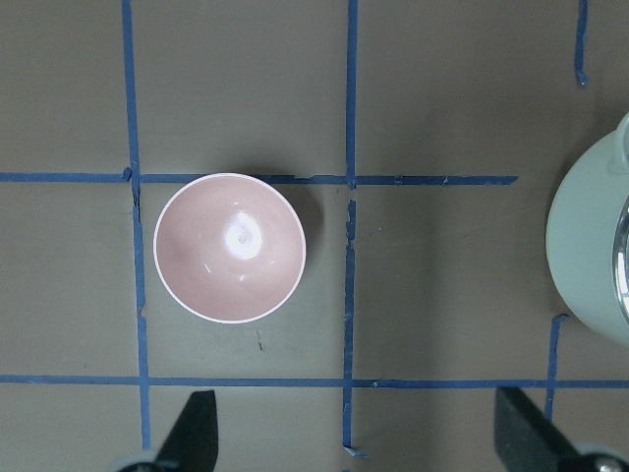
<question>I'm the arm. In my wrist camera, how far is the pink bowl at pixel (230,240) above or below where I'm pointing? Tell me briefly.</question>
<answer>0.7 inches up in the wrist view.</answer>
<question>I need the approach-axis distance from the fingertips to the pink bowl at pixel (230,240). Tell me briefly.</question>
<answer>About 13.9 inches.</answer>
